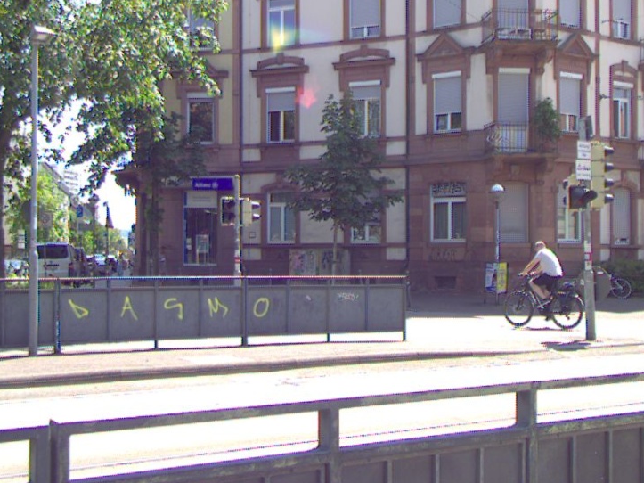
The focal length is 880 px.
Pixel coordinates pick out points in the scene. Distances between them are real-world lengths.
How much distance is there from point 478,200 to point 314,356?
789 inches

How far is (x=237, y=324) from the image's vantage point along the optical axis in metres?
13.0

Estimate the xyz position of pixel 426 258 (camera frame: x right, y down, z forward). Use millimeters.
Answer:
(3677, 611, 31597)

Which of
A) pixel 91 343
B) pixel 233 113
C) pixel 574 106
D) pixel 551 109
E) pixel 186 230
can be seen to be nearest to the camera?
pixel 91 343

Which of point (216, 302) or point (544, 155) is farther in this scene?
point (544, 155)

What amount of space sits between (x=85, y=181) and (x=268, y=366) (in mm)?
21153

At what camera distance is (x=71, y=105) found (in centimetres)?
1891

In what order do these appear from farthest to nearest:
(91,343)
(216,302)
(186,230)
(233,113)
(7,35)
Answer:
(186,230)
(233,113)
(7,35)
(216,302)
(91,343)

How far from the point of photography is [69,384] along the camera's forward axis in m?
9.38

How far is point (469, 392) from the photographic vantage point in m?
9.20

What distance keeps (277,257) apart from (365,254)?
11.3ft

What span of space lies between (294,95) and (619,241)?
1318cm

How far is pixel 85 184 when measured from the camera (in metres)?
30.3

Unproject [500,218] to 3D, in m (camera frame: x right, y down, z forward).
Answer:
(6.13, -0.75, 30.92)

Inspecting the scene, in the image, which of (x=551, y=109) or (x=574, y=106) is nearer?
(x=551, y=109)

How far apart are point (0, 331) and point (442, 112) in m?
22.7

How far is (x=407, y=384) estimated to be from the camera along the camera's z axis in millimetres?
9744

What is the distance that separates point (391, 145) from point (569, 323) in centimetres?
1560

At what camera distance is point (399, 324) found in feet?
56.7

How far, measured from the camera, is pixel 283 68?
33.7 metres

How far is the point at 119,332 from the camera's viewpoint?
1197cm

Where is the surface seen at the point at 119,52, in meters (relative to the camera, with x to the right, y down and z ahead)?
(-3.83, -3.44, 16.37)
